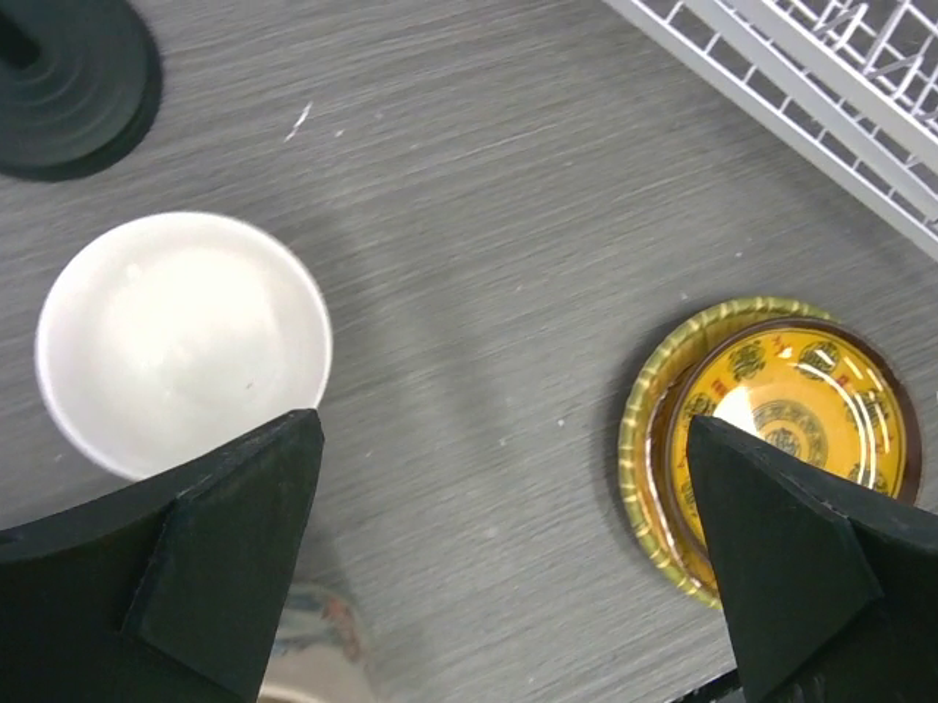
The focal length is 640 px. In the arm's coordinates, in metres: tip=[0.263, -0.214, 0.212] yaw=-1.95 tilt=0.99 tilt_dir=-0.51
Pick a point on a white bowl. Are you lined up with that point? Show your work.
White bowl: pixel (182, 340)
Going straight down, the gripper lands at: (433, 427)
Gap right in the picture ≈ -0.124 m
Gap up in the picture ≈ 0.042 m
Picture right, in the arm's axes = (cos(yaw), sin(yaw)) = (cos(-1.95), sin(-1.95)) = (-0.370, -0.929)
Picture up, in the arm's axes = (-sin(yaw), cos(yaw)) = (0.929, -0.370)
Move = gap right × picture right + gap up × picture up = -0.124 × (-0.370, -0.929) + 0.042 × (0.929, -0.370) = (0.085, 0.100) m
Target = tip + move = (0.263, -0.214) + (0.085, 0.100) = (0.348, -0.114) m
Length of the move = √(0.085² + 0.100²) = 0.131 m
Lined up (within 0.02 m)? 0.131 ≥ 0.02, so no
